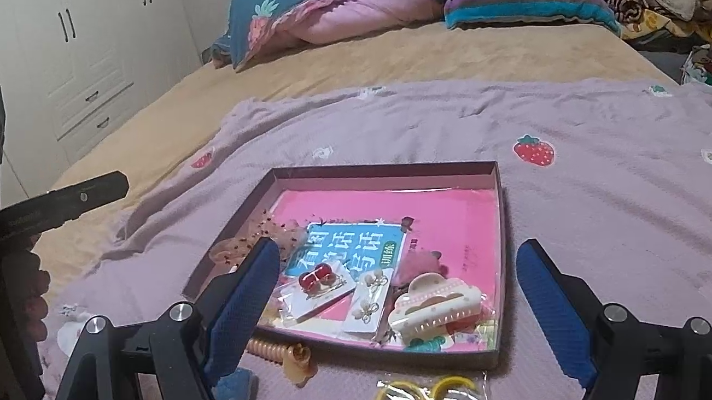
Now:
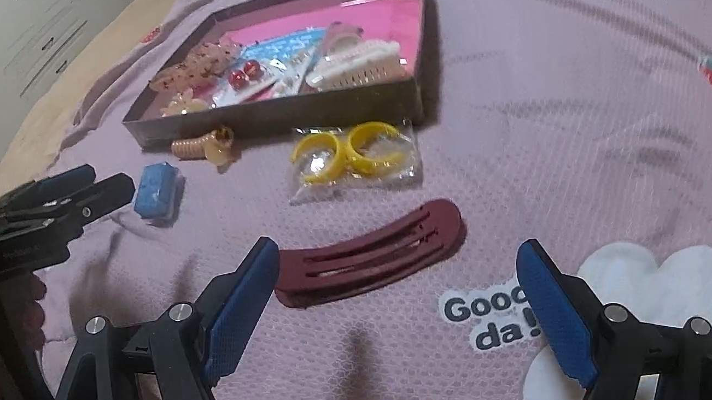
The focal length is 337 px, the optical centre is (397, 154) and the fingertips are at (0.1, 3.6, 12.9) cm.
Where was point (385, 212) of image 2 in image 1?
out of view
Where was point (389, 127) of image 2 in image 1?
[468, 381]
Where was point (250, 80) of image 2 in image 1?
[322, 285]
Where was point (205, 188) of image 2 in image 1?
[282, 397]
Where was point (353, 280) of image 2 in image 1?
out of view
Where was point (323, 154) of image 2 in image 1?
out of view
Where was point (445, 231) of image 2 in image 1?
out of view
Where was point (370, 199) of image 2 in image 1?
out of view
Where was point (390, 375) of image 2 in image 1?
out of view
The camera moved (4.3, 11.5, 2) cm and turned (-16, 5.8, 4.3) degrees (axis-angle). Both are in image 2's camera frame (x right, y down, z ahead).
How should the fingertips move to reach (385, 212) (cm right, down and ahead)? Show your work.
Same point in image 1: out of view, so can't triangulate
Depth by eye ≈ 18.7 cm
Right of the camera = (x - centre x) * depth / focal length = (385 - 397) * 18.7 / 337 = -0.7 cm
Down from the camera = (y - centre y) * depth / focal length = (212 - 154) * 18.7 / 337 = 3.2 cm
From the fingertips = (right, down, depth) - fingertips = (-0.7, 3.2, 18.7) - (0.1, 3.6, 12.9) = (-0.8, -0.4, 5.8) cm
Between the fingers? no
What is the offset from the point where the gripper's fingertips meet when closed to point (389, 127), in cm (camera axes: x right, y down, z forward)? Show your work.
Same point in image 1: (468, 381)
Lens distortion: too large to triangulate
Depth by eye ≈ 21.7 cm
Right of the camera = (x - centre x) * depth / focal length = (389 - 397) * 21.7 / 337 = -0.5 cm
Down from the camera = (y - centre y) * depth / focal length = (127 - 154) * 21.7 / 337 = -1.7 cm
From the fingertips = (right, down, depth) - fingertips = (-0.5, -1.7, 21.7) - (0.1, 3.6, 12.9) = (-0.6, -5.3, 8.8) cm
Between the fingers? no
